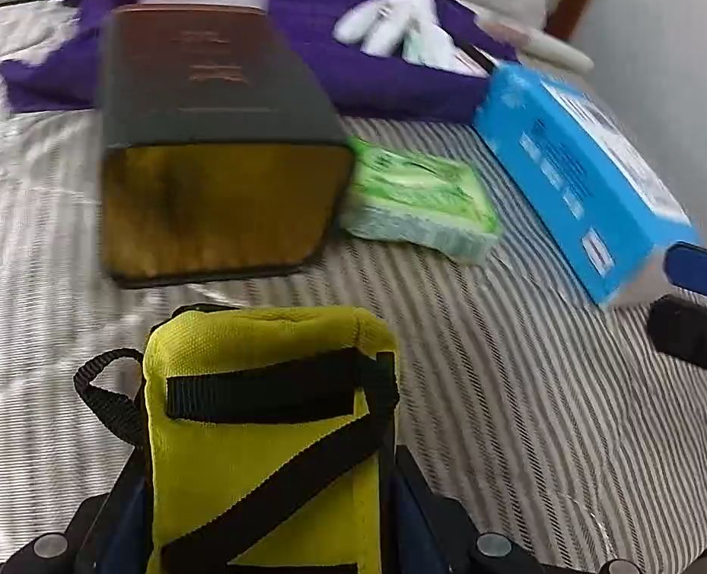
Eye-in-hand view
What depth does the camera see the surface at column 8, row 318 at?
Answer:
Somewhere near 129 mm.
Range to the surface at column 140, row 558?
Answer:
About 81 mm from the camera.
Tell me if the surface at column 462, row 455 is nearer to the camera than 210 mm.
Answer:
Yes.
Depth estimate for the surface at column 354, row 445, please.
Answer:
I'd say 104 mm.
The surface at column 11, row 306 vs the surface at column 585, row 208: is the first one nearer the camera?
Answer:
Yes.
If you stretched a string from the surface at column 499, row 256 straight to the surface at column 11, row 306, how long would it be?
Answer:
About 220 mm, straight-line.
